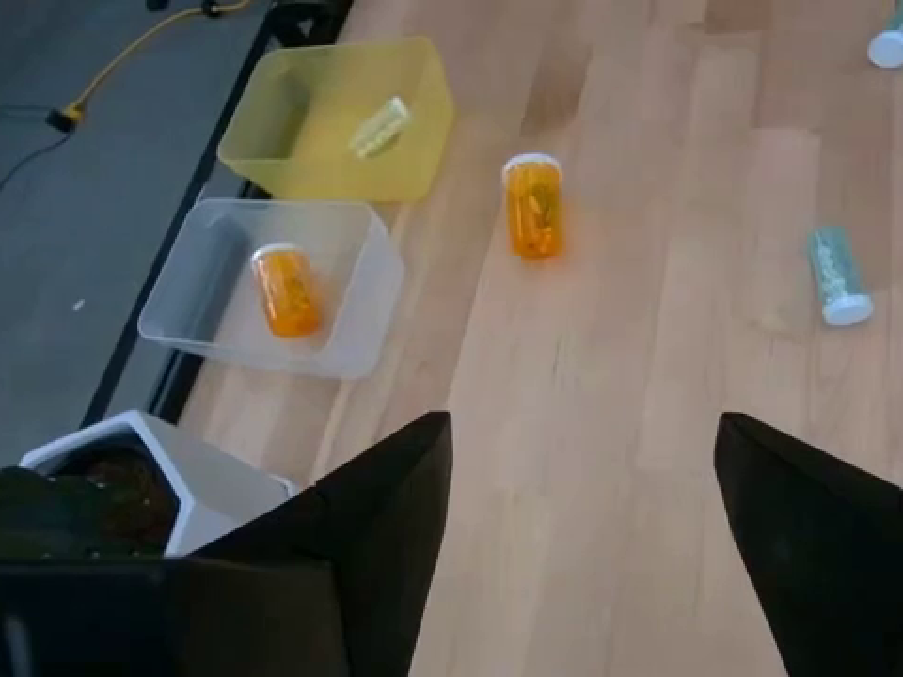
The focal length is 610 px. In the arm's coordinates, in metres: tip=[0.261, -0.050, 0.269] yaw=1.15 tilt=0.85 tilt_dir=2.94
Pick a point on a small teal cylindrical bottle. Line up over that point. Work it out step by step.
Small teal cylindrical bottle: at (845, 298)
Where the gripper would land: (663, 593)
Gap right in the image ≈ 0.127 m
Gap up in the image ≈ 0.161 m
Image right, in the arm's axes = (cos(yaw), sin(yaw)) = (cos(1.15), sin(1.15)) = (0.408, 0.913)
Image up, in the arm's axes = (-sin(yaw), cos(yaw)) = (-0.913, 0.408)
Move = gap right × image right + gap up × image up = 0.127 × (0.408, 0.913) + 0.161 × (-0.913, 0.408) = (-0.095, 0.182) m
Target = tip + move = (0.261, -0.050) + (-0.095, 0.182) = (0.166, 0.132) m
Length of the move = √((-0.095)² + 0.182²) = 0.205 m
Lined up before moving (within 0.02 m)? 0.205 ≥ 0.02, so no
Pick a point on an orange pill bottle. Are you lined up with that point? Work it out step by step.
Orange pill bottle: at (531, 175)
Where the gripper would land: (663, 593)
Gap right in the image ≈ -0.066 m
Gap up in the image ≈ 0.288 m
Image right, in the arm's axes = (cos(yaw), sin(yaw)) = (cos(1.15), sin(1.15)) = (0.408, 0.913)
Image up, in the arm's axes = (-sin(yaw), cos(yaw)) = (-0.913, 0.408)
Move = gap right × image right + gap up × image up = -0.066 × (0.408, 0.913) + 0.288 × (-0.913, 0.408) = (-0.290, 0.057) m
Target = tip + move = (0.261, -0.050) + (-0.290, 0.057) = (-0.029, 0.007) m
Length of the move = √((-0.290)² + 0.057²) = 0.296 m
Lined up (within 0.02 m)? 0.296 ≥ 0.02, so no
